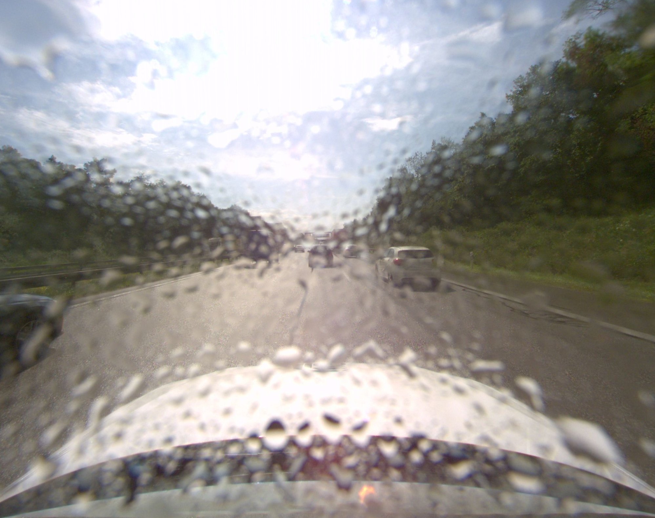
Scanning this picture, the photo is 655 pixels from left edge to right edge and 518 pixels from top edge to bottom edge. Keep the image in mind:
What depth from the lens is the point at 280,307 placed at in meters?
7.83

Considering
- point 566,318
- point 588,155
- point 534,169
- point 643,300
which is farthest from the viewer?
point 534,169

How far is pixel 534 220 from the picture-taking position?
23299 millimetres

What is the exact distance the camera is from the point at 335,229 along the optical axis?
53618 millimetres

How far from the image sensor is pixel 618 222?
16557mm

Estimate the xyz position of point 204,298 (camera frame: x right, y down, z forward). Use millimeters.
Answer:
(-3733, 1154, 9518)

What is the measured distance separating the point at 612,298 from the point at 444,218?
34.2 metres

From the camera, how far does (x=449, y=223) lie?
4174 centimetres

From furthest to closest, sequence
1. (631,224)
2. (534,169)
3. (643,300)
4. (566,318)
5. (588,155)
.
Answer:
(534,169) → (588,155) → (631,224) → (643,300) → (566,318)

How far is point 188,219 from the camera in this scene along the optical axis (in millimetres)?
77676

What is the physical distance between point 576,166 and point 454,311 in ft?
63.9

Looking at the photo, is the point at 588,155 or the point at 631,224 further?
the point at 588,155

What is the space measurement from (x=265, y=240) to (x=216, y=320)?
645 inches

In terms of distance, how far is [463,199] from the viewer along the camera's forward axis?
32416mm

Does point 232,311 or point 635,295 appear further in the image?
point 635,295

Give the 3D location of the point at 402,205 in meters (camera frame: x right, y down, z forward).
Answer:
(14.41, -10.17, 61.31)

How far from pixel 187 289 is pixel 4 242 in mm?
36584

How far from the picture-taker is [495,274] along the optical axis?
15476 millimetres

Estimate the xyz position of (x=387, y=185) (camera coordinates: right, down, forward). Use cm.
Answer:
(1349, -1657, 7195)

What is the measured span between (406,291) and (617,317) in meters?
4.93

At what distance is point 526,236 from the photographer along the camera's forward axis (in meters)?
20.6

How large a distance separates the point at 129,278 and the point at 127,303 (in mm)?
4550

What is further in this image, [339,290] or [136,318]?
[339,290]
